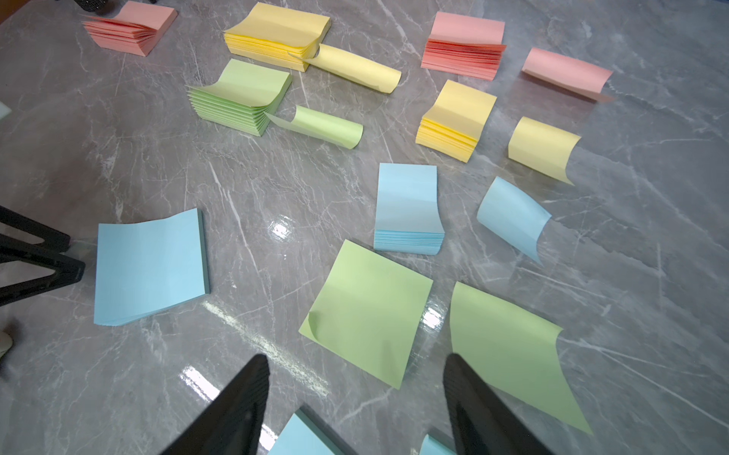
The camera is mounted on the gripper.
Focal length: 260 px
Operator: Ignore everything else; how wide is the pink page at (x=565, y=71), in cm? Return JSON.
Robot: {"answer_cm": 3.2}
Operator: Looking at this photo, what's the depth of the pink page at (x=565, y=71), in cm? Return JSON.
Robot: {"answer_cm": 25.3}
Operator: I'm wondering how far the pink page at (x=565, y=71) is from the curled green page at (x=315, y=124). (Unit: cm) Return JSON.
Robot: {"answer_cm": 25.4}
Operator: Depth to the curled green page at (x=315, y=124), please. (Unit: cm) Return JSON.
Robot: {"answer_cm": 25.0}
